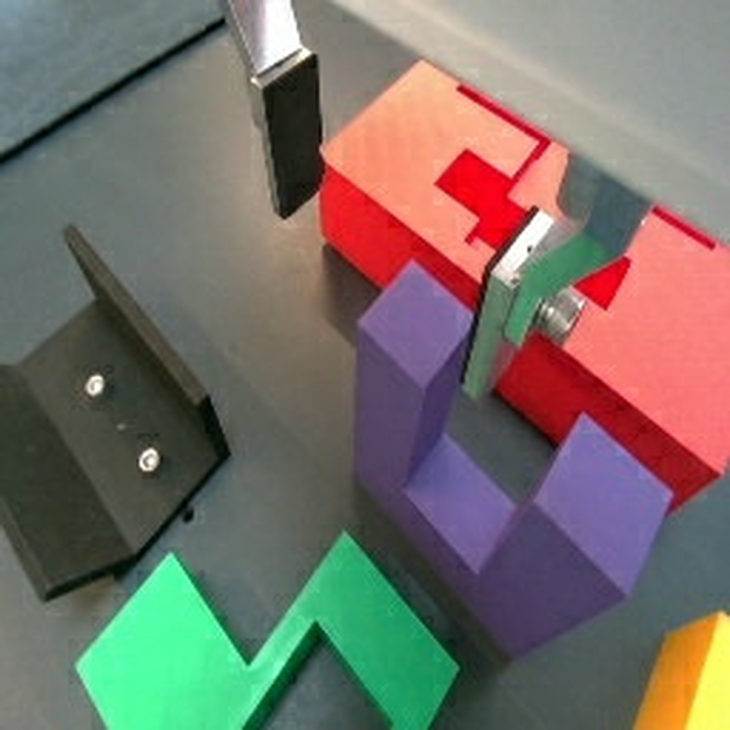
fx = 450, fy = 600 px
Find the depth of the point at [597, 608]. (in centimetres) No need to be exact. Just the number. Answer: 13
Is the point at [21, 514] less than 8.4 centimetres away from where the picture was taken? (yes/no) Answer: No
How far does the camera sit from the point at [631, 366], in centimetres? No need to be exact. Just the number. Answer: 20
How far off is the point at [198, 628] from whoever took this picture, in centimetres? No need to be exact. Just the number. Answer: 18
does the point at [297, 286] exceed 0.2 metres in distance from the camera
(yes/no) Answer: Yes
